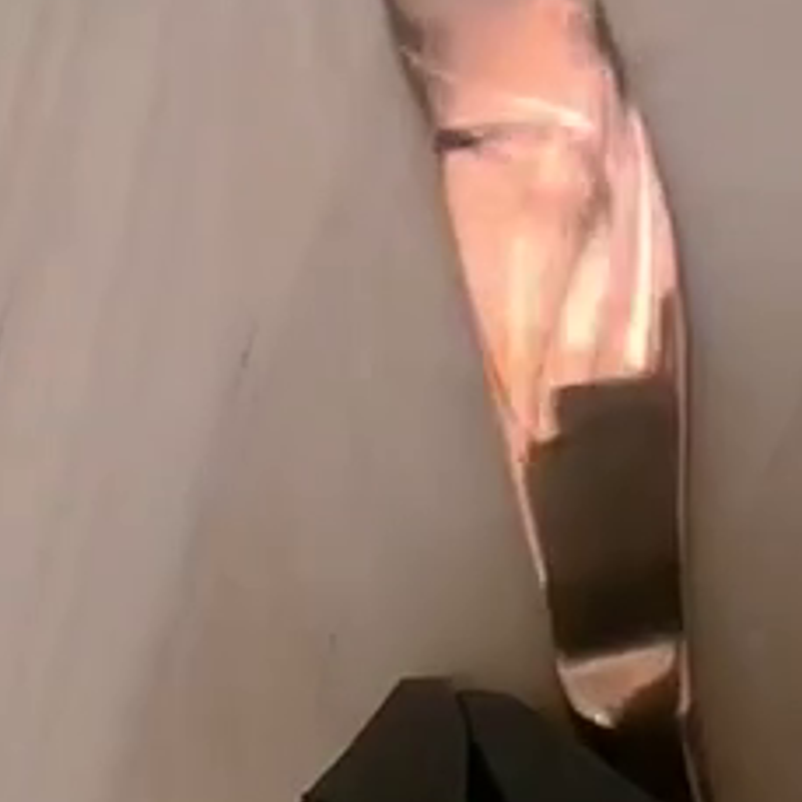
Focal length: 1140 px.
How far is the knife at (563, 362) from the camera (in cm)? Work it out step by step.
Real span ~ 1.6 cm
Opposite edges: (493, 380), (683, 332)
Apparent span = sqrt((683 - 493)**2 + (380 - 332)**2) = 196 px
Distance = focal length * real span / apparent span = 1140 * 1.6 / 196 = 9.3 cm
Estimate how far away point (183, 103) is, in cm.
9.9
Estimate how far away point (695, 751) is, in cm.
9.3
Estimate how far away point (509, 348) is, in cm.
9.3
